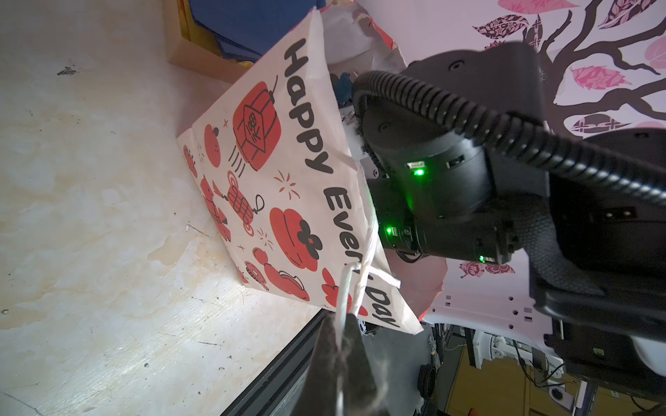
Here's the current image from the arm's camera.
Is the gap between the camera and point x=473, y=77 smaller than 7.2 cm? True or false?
False.

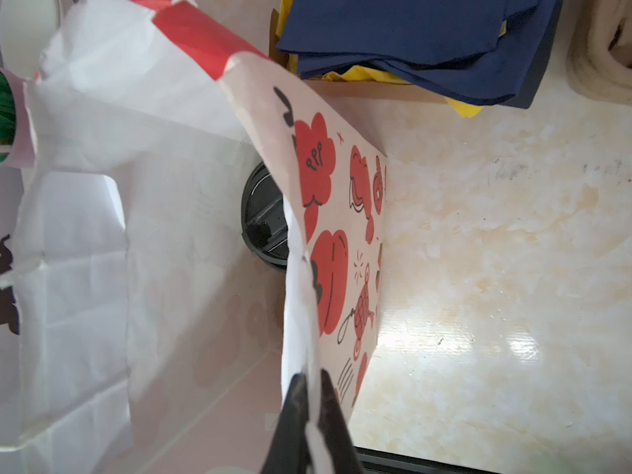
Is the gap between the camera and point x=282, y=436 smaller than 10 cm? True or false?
True.

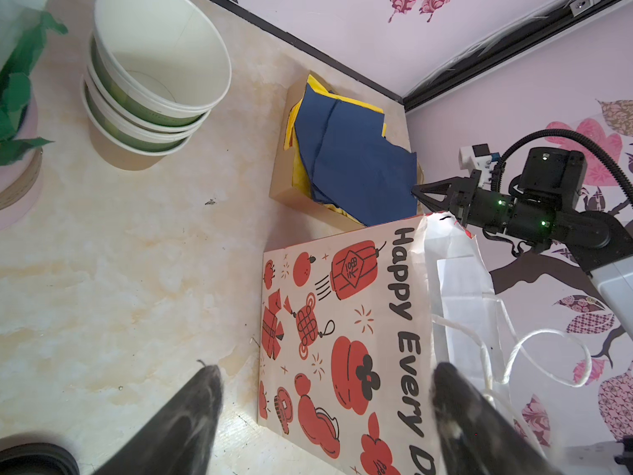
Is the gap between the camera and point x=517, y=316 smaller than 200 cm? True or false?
True.

